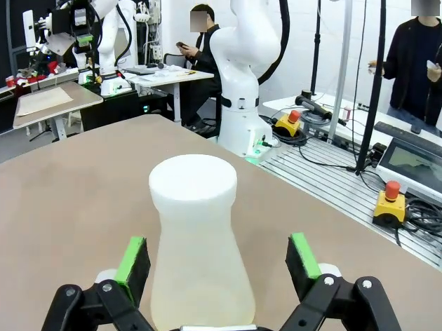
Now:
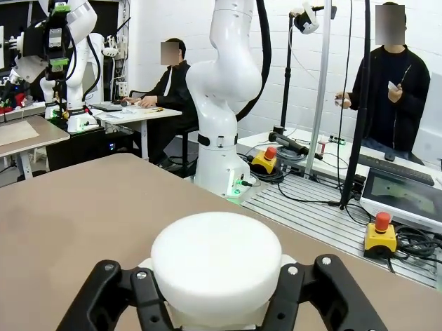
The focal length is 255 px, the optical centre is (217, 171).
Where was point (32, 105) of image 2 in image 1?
[65, 72]
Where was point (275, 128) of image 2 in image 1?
[303, 92]
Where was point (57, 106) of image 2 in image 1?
[90, 72]
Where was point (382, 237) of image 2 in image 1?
[390, 205]
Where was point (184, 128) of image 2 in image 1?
[216, 91]
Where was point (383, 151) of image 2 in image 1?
[412, 123]
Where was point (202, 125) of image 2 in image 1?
[224, 88]
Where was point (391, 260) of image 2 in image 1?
[399, 230]
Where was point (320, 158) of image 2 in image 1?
[344, 124]
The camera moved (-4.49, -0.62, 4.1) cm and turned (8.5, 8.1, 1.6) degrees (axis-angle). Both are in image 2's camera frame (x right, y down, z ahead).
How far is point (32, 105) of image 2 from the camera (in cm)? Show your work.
In image 1: (65, 72)
Lens distortion: too large to triangulate
Depth ≈ 260.6 cm
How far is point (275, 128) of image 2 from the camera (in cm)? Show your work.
In image 1: (303, 92)
Lens distortion: too large to triangulate
Depth ≈ 122.7 cm
